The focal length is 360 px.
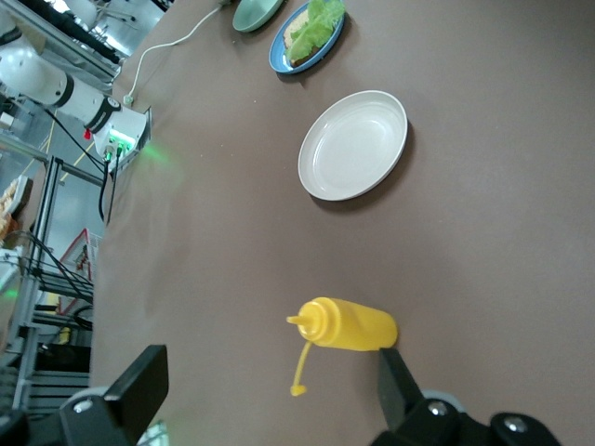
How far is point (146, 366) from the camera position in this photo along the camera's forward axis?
0.426ft

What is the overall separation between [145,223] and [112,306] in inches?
8.84

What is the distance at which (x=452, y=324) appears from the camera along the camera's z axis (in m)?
0.41

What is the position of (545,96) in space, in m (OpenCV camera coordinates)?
(0.303, -0.159, 0.441)

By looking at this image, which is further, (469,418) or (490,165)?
(490,165)

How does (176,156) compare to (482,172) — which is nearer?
(482,172)

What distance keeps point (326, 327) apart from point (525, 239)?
24.6 cm

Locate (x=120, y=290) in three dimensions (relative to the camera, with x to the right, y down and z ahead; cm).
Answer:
(-45.7, 16.7, 90.9)

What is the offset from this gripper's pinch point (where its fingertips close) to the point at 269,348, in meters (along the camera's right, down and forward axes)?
(-0.037, 0.133, 0.394)

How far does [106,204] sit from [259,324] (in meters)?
0.85

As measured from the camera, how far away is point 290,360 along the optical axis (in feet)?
1.73

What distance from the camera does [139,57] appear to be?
155.4 cm

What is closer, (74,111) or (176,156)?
(176,156)

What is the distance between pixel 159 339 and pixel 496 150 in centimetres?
69.2

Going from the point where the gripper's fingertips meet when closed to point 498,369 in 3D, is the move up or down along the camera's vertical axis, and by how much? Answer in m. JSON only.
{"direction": "down", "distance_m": 0.090}

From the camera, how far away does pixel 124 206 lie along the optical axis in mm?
1079

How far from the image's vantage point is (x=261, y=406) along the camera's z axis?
0.53 metres

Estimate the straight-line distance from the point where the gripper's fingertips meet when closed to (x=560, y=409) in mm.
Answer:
320

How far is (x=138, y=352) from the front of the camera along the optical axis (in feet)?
2.51

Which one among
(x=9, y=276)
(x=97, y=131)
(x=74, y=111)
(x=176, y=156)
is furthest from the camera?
(x=9, y=276)

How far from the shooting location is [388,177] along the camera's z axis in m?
0.54

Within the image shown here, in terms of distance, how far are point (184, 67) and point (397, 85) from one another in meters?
0.86

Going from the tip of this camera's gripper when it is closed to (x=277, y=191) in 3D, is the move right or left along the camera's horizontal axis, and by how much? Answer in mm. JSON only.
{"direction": "left", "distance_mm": 32}

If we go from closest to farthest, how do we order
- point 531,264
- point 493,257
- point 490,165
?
point 531,264 < point 493,257 < point 490,165

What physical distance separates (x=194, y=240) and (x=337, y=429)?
19.38 inches

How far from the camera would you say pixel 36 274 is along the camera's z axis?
151.0 centimetres

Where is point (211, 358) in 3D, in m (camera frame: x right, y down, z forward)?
(-0.155, 0.234, 0.627)
